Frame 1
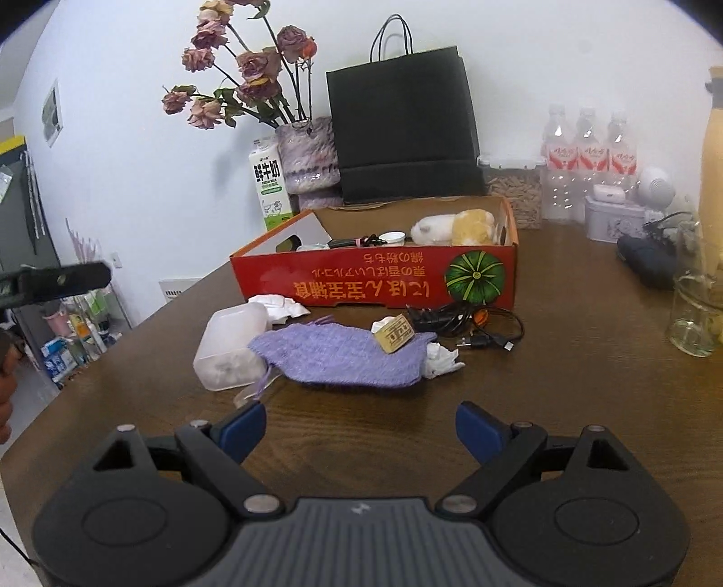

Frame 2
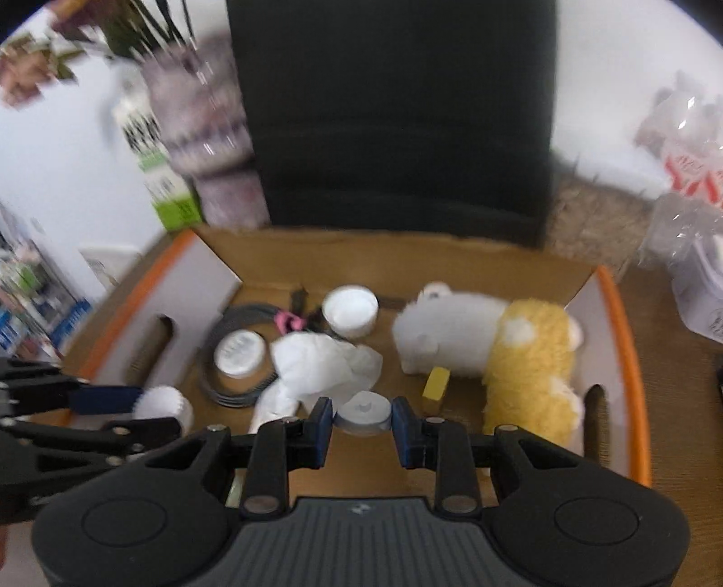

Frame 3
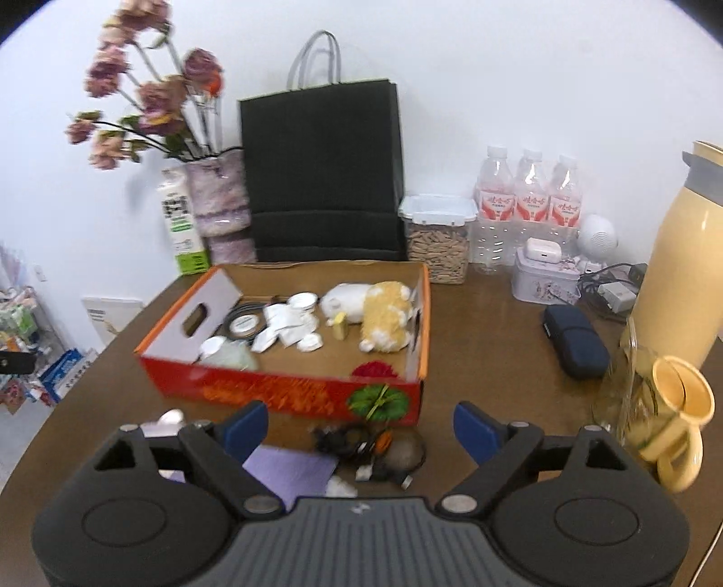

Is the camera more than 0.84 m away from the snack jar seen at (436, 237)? No
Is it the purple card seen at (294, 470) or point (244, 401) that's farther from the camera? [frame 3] Point (244, 401)
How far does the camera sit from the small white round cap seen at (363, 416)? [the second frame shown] About 0.132 m
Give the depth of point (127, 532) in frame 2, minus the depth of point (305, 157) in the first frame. -0.535 m
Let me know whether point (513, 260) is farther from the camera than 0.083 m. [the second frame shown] Yes
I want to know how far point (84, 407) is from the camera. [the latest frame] About 0.350 m
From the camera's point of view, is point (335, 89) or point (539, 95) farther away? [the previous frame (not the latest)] Point (335, 89)
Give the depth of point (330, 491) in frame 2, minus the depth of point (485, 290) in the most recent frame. -0.331 m
